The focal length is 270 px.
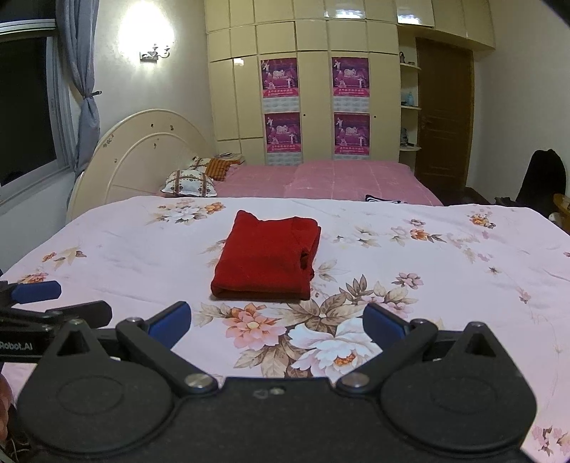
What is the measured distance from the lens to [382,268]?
0.50 m

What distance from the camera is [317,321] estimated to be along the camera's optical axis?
39.8 cm

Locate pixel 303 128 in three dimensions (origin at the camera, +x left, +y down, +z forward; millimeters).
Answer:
(-253, -1244, 2664)

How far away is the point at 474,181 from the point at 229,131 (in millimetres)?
3272

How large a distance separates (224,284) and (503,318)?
50.5cm

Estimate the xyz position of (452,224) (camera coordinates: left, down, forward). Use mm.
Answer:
(-484, -54, 635)

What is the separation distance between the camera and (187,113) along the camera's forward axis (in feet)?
7.16

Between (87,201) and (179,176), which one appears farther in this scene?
(179,176)

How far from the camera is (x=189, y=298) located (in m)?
0.46

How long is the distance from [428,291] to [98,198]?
1597 mm

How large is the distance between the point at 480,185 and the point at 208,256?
363.3cm

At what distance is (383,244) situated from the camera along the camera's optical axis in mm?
583

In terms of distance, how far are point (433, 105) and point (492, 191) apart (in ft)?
4.25

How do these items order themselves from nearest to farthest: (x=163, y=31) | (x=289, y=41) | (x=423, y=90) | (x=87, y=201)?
(x=87, y=201) → (x=163, y=31) → (x=289, y=41) → (x=423, y=90)

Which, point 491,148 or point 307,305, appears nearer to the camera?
point 307,305

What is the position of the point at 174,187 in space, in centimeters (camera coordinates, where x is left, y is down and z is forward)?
(70.0, -37.0, 163.4)

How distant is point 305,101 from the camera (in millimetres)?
2504

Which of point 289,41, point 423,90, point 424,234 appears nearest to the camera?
point 424,234

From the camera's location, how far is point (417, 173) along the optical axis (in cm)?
304.9

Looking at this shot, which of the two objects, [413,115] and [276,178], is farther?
[413,115]

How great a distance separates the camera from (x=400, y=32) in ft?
7.05

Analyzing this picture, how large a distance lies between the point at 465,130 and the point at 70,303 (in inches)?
156.83

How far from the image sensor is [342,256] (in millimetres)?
550
